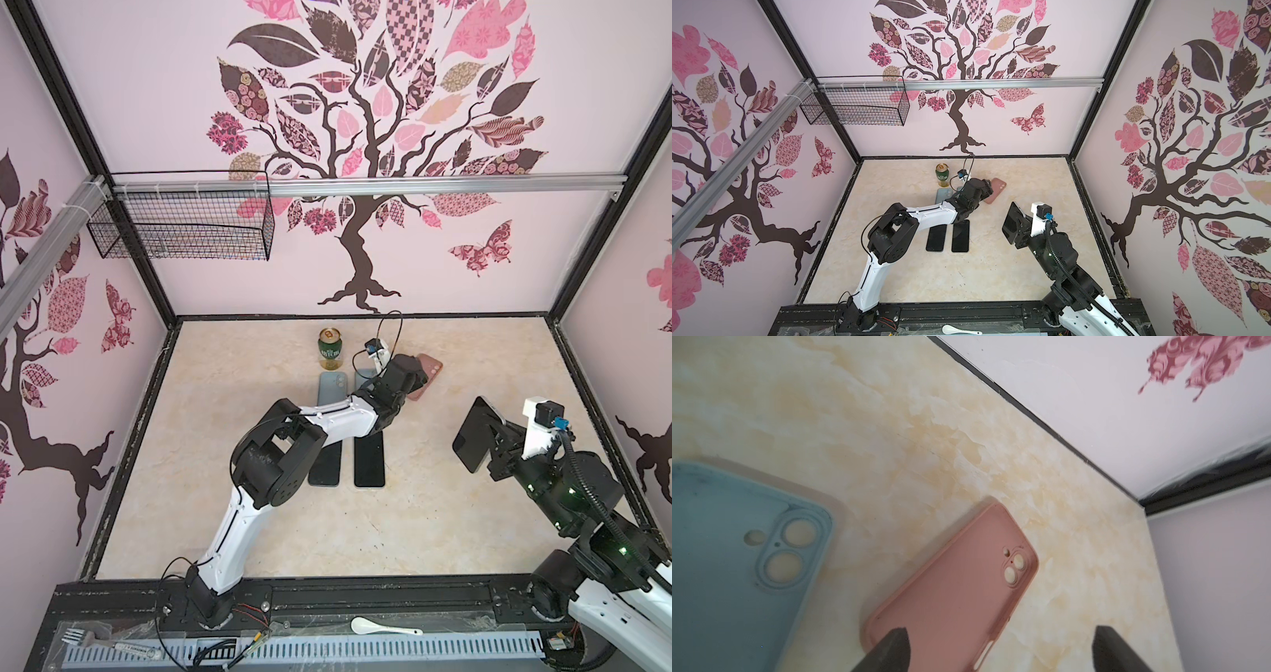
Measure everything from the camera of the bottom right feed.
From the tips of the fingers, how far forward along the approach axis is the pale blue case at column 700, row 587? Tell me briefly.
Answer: 1.0 in.
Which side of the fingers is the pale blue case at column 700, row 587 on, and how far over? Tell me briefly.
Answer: 5.1 in to the left, roughly.
